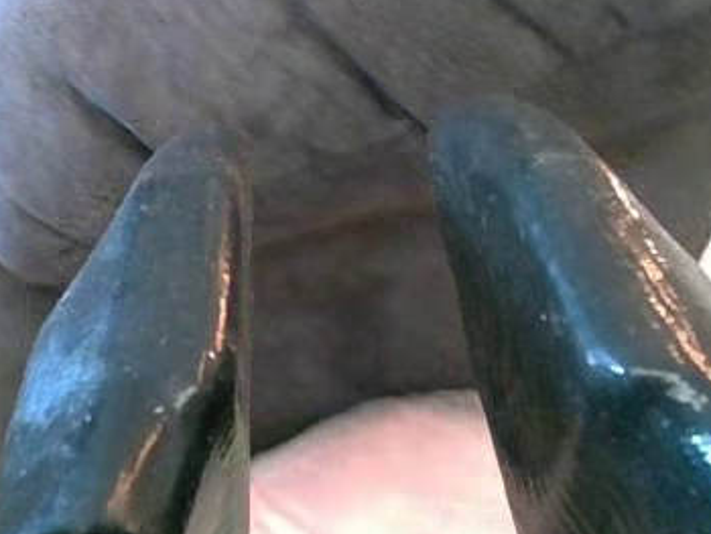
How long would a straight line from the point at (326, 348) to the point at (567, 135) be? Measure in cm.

25

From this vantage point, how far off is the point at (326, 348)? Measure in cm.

33

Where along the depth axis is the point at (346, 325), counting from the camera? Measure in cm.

32

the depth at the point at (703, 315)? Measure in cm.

7

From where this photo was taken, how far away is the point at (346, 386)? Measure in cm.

36

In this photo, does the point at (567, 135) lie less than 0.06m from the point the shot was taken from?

No

